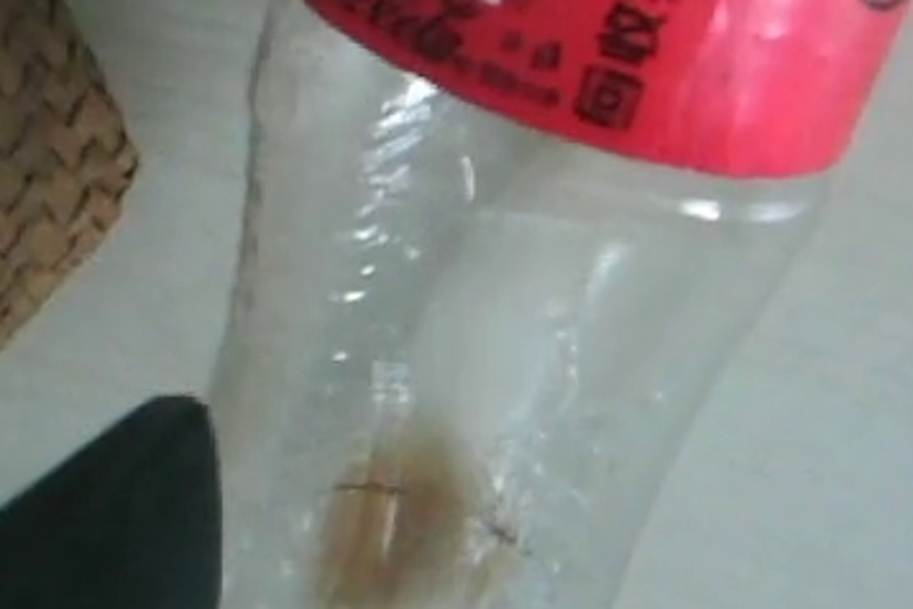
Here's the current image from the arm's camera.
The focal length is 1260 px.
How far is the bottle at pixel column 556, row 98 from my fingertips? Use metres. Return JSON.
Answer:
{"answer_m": 0.039}
